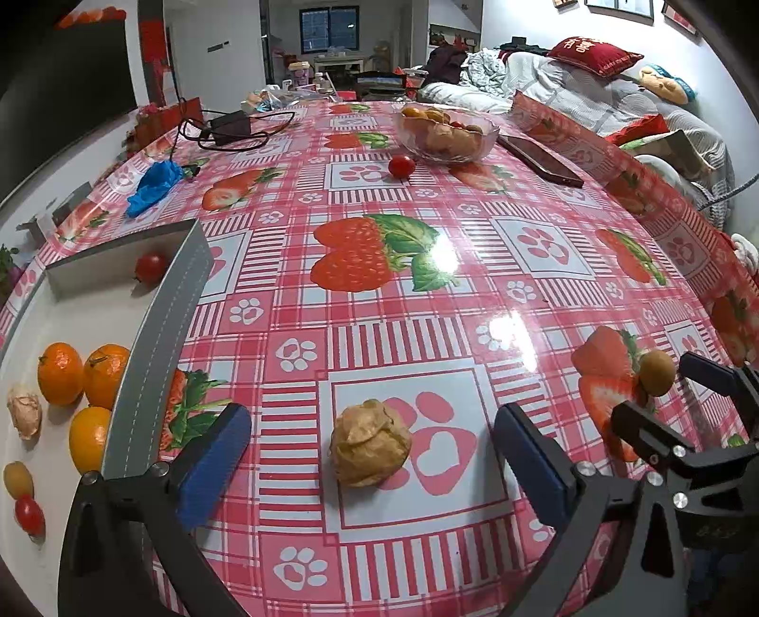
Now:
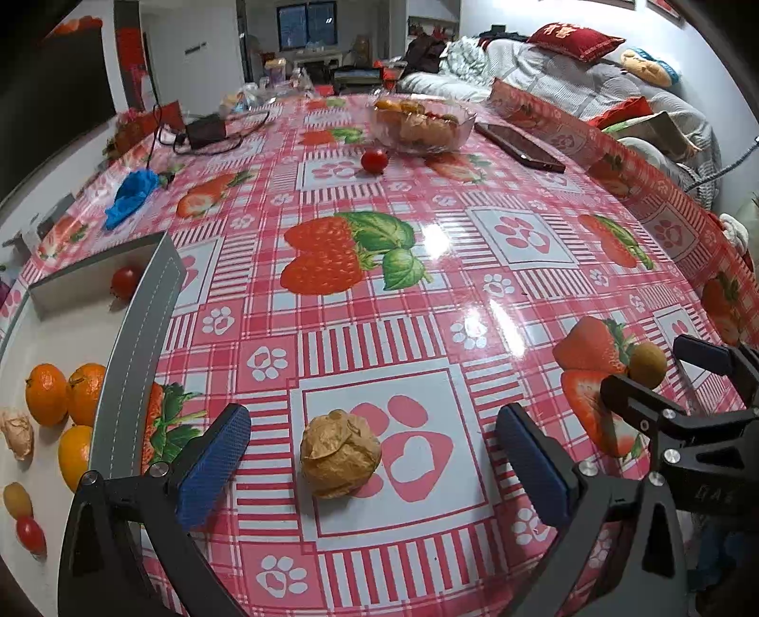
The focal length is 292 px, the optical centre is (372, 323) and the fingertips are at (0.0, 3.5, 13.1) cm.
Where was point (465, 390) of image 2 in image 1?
[489, 390]
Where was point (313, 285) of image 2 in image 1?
[343, 282]
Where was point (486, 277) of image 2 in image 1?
[510, 283]
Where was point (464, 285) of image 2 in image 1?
[489, 290]
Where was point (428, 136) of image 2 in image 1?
[454, 146]
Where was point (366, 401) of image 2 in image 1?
[394, 395]
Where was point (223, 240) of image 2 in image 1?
[251, 233]
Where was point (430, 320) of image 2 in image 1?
[456, 321]
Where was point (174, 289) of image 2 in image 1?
[201, 278]
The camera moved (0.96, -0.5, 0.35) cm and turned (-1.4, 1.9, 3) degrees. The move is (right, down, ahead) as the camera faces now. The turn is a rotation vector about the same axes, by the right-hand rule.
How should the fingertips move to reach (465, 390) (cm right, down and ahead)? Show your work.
Match in image 1: (489, 390)
Lens distortion: too large to triangulate
Estimated depth ≈ 11.9 cm
Right of the camera ≈ 4.0 cm
Down from the camera ≈ 2.9 cm
Offset = (right, down, depth) - fingertips = (4.0, 2.9, 11.9) - (0.0, 3.5, 13.1) = (4.0, -0.6, -1.2) cm
Would closing now pinch that exact spot? maybe
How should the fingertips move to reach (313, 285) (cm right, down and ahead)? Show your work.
Match in image 1: (343, 282)
Lens distortion: small
Corrected for the turn = (343, 282) rotated by (1.4, -1.9, -3) degrees = (331, 276)
Disparity in x = 331 - 313 = 18 px
Pixels from centre = 331 - 372 = -41 px
Depth = (focal length * move right - pixels from centre * move ahead) / disparity = (292 * 0.96 - (-41) * 0.35) / 18 = (280.32 - (-14.35)) / 18 = 294.67 / 18 = 16.4 cm
Right of the camera = (x - centre x) * depth / focal length = (313 - 372) * 16.4 / 292 = -3.3 cm
Down from the camera = (y - centre y) * depth / focal length = (285 - 323) * 16.4 / 292 = -2.1 cm
Offset = (right, down, depth) - fingertips = (-3.3, -2.1, 16.4) - (0.0, 3.5, 13.1) = (-3.3, -5.6, 3.3) cm
Would closing now pinch that exact spot? no
